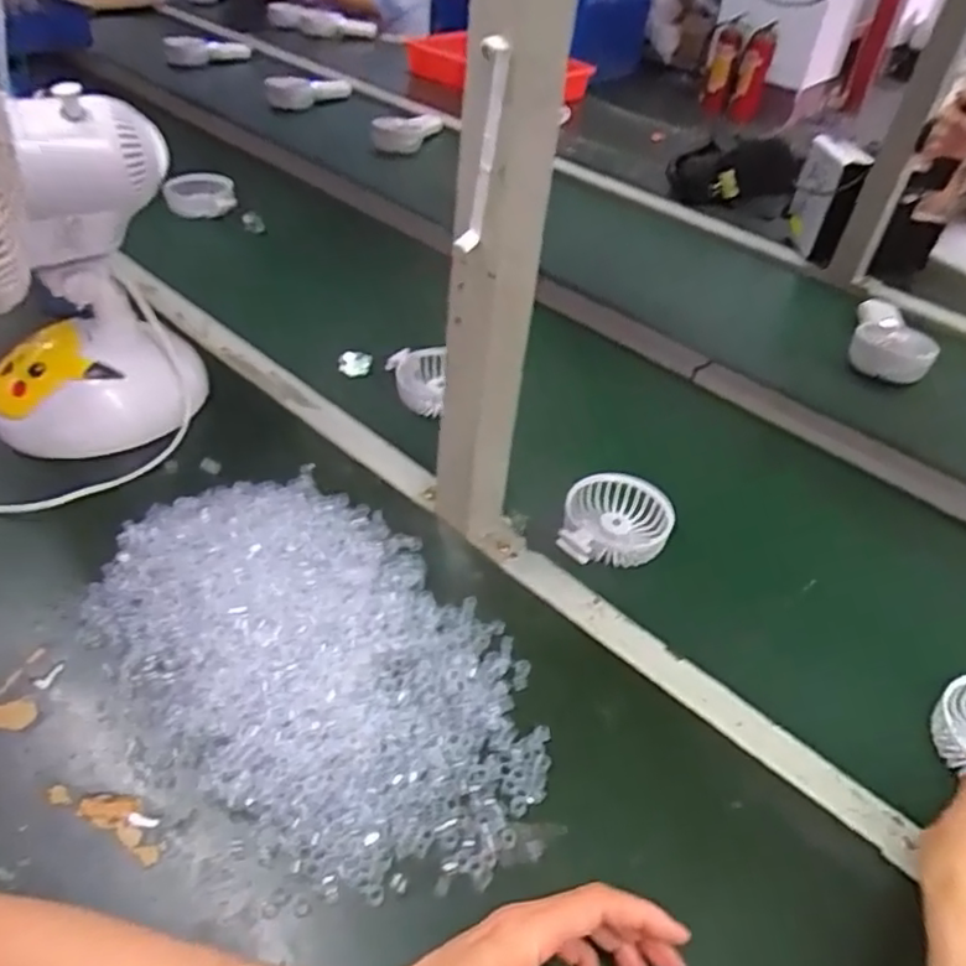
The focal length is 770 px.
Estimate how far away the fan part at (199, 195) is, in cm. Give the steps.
Edges: (163, 196), (236, 194)
Real size ~ 10.3 cm
Size in the image = sqrt((236 - 163)**2 + (196 - 194)**2) = 73 px
Distance = focal length * real size / size in the image = 770 * 10.3 / 73 = 108.6 cm
